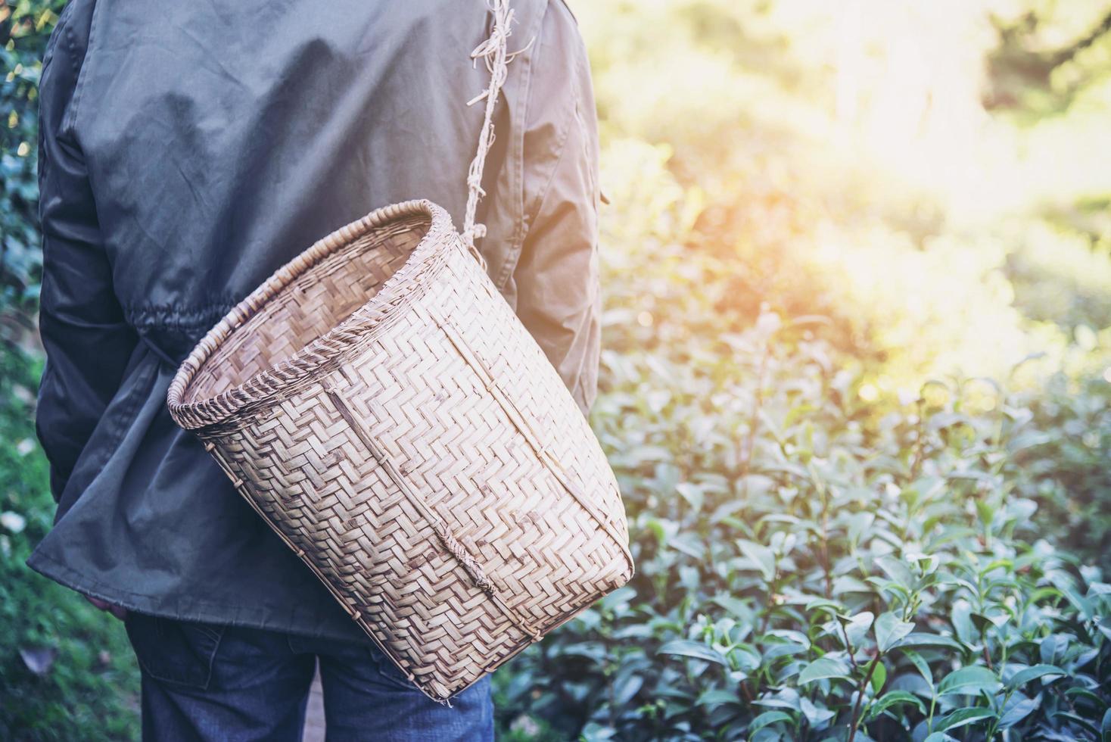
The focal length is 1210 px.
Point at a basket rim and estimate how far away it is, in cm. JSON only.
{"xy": [321, 344], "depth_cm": 88.5}
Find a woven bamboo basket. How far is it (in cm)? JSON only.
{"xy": [412, 446], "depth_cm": 90.8}
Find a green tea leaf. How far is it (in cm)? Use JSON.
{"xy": [692, 651], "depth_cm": 117.2}
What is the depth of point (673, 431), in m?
1.606
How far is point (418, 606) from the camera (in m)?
0.954
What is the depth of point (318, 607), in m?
1.090
